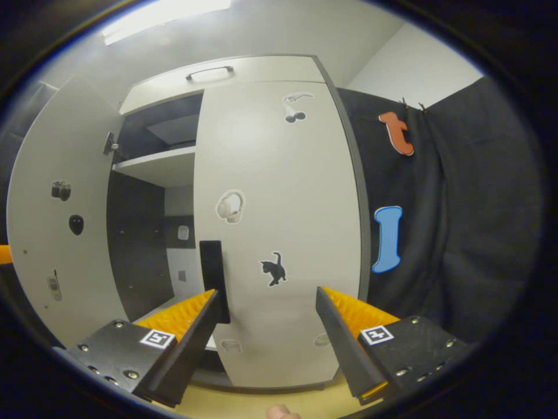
[request] I want to know how far the spot at [291, 291] is from the spot at [289, 102]. Measure in centimetres.
[reply] 36.4 cm
[request] Judging from the image, how far is the spot at [286, 247] from the spot at [224, 111]? Measure in centimetres.
[reply] 28.3 cm
[request] Is it more than 13 cm from the camera to the spot at [286, 247]? Return a boolean.
[reply] true
[request] How far away does the spot at [289, 102] sit from the point where this was shot? Measure in centimetres.
[reply] 28.6 cm
[request] Is the spot at [407, 237] less than 200 cm from the camera? Return a boolean.
[reply] true
